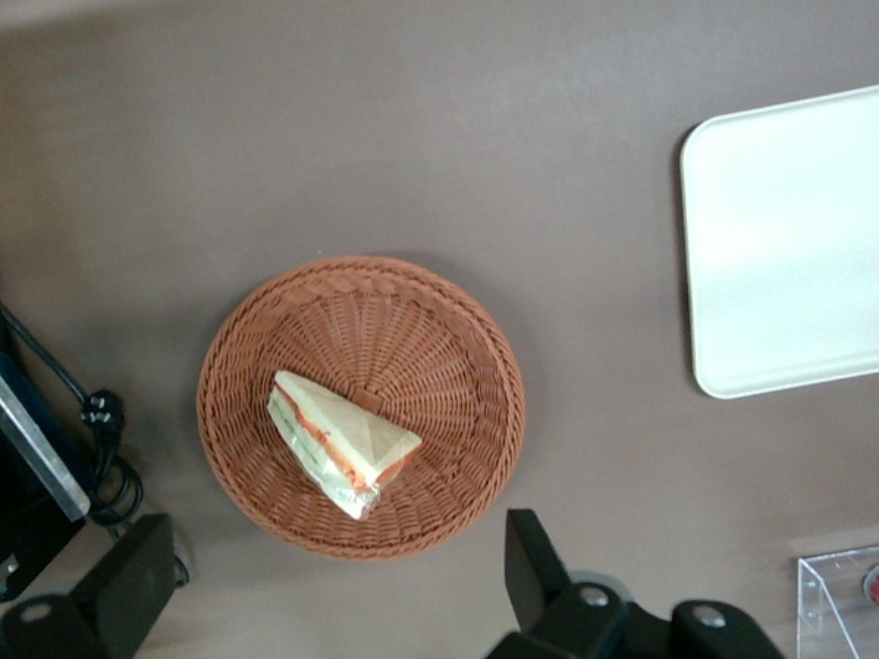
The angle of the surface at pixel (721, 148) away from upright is 90 deg.
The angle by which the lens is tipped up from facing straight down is 15 deg.
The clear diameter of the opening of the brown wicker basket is 27.5 cm.
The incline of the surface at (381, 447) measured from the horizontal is 88 deg.
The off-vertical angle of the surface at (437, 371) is 85 deg.
